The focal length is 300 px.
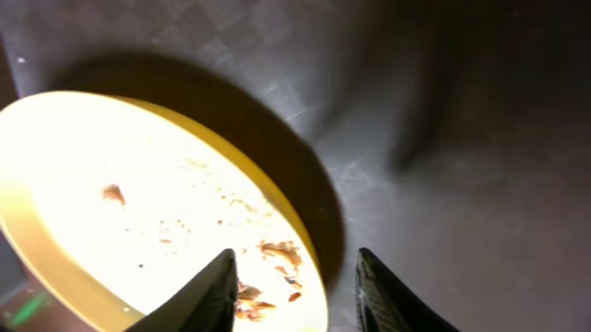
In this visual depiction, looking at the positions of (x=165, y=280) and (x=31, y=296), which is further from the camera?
(x=31, y=296)

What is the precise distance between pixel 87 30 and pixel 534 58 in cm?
15.2

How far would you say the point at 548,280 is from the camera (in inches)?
4.39

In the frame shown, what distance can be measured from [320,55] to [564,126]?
7.5cm

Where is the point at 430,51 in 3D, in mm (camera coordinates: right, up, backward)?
(40, 33, -87)

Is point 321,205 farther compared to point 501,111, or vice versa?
point 321,205

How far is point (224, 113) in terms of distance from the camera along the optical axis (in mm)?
116

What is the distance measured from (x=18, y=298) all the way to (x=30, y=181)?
19.5 centimetres

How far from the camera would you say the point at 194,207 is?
0.438 feet

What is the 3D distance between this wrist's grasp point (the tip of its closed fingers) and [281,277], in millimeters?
49

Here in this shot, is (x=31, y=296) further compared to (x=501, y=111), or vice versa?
(x=31, y=296)

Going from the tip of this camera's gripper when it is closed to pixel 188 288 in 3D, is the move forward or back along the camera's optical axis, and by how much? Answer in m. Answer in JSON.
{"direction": "back", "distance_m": 0.028}

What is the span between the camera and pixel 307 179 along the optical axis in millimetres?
120

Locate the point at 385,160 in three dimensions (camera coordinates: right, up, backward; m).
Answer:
(0.033, 0.002, -0.107)

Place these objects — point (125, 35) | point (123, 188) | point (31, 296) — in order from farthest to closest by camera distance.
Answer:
point (31, 296)
point (123, 188)
point (125, 35)

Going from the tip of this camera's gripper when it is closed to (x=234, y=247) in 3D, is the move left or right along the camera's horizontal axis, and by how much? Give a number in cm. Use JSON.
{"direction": "left", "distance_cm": 2.7}

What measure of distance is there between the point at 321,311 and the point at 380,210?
0.050 meters

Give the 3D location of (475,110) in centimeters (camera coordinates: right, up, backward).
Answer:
(5.6, 1.7, -9.1)

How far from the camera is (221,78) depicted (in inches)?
4.32

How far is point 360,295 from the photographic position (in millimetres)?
87

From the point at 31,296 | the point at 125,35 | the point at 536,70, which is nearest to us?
the point at 536,70

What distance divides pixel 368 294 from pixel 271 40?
8.2 centimetres

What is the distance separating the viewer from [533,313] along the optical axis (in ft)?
0.395

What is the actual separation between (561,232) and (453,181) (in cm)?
4.0

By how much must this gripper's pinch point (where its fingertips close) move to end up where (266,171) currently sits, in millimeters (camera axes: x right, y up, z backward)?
(-11, 32, -29)

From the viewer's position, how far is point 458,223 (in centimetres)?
11.1

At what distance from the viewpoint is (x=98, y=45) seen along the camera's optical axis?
0.385ft
